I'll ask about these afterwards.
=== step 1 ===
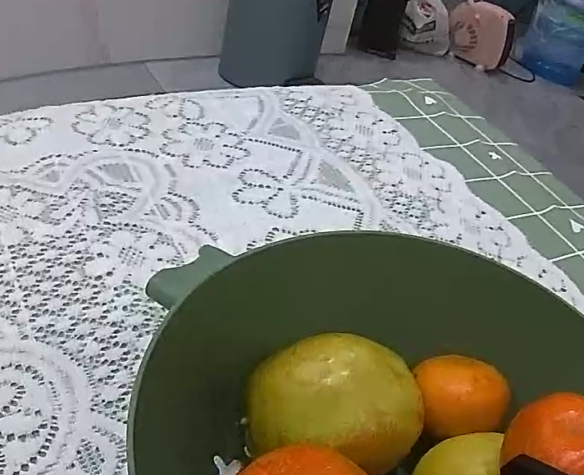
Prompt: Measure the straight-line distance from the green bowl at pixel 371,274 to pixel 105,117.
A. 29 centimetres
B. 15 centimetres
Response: A. 29 centimetres

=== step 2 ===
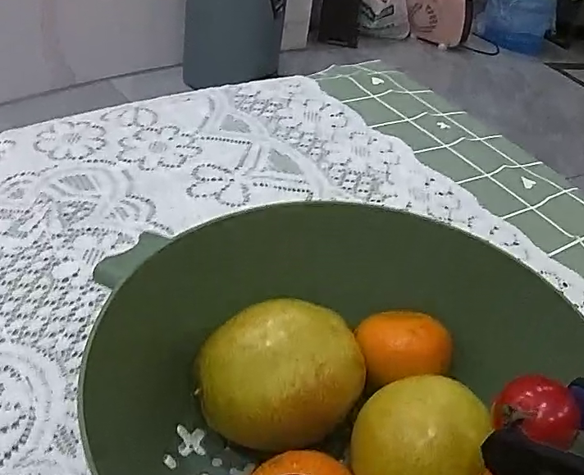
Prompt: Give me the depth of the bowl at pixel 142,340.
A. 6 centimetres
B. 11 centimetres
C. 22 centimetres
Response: C. 22 centimetres

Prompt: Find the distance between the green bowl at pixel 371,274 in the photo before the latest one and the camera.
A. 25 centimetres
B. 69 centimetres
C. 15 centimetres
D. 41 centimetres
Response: A. 25 centimetres

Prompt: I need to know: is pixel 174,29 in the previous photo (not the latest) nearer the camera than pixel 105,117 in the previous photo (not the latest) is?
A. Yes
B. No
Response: B. No

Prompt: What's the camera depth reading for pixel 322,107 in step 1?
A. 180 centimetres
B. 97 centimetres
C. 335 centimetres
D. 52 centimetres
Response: D. 52 centimetres

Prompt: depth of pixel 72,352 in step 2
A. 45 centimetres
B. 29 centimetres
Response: B. 29 centimetres

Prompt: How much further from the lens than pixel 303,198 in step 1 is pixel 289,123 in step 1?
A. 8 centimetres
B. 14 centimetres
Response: A. 8 centimetres

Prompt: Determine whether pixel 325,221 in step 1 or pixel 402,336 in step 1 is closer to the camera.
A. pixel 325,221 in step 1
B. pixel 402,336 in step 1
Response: B. pixel 402,336 in step 1

